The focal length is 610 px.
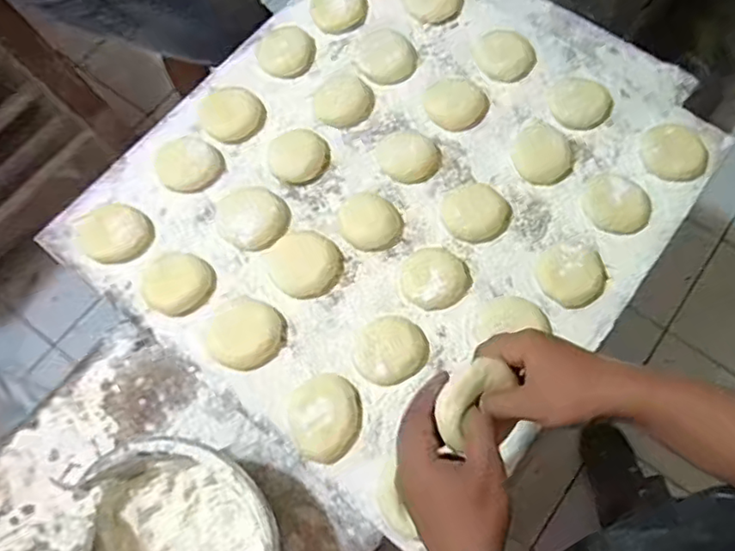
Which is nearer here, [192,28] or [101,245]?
[101,245]

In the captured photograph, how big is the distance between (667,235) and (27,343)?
167.2 centimetres

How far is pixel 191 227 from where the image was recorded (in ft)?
2.444

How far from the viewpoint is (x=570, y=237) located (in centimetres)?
65.3

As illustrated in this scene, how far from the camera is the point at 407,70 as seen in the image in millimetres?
751

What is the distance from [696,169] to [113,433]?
71.8cm

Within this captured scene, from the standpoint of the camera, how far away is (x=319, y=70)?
2.567ft

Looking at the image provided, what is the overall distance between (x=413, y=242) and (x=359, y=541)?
0.318 metres

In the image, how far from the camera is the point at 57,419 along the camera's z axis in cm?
75.0

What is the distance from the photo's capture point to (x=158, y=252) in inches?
29.07

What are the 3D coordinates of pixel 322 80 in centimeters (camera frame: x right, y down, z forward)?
(-5.0, -24.3, 77.3)

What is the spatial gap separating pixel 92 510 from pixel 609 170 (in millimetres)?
636

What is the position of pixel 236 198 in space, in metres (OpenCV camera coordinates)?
(-0.140, -0.087, 0.719)

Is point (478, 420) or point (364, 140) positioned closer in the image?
point (478, 420)

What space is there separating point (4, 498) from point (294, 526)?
12.19 inches

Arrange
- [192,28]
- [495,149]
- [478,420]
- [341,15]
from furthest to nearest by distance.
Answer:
[192,28] > [341,15] > [495,149] > [478,420]

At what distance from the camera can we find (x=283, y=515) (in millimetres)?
674

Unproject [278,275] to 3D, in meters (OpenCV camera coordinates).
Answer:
(-0.093, 0.000, 0.703)

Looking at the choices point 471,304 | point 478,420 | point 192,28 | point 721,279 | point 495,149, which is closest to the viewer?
point 478,420

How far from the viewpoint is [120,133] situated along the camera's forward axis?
1746 mm

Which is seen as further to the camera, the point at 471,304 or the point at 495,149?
the point at 495,149

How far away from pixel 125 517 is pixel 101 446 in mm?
99

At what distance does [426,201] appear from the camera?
698 millimetres
